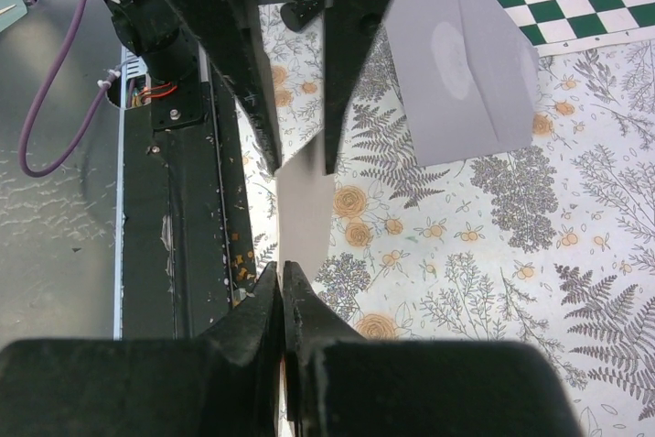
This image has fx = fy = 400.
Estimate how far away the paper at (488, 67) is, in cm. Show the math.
True span ≈ 16.3 cm
Endpoints: (400, 85), (537, 58)
Apparent span = √((537 - 400)² + (85 - 58)²) = 140 px
Depth = focal length × true span / apparent span = 400 × 16.3 / 140 = 46.6 cm
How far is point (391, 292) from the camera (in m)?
0.400
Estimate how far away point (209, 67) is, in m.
0.565
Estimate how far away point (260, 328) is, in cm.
8.5
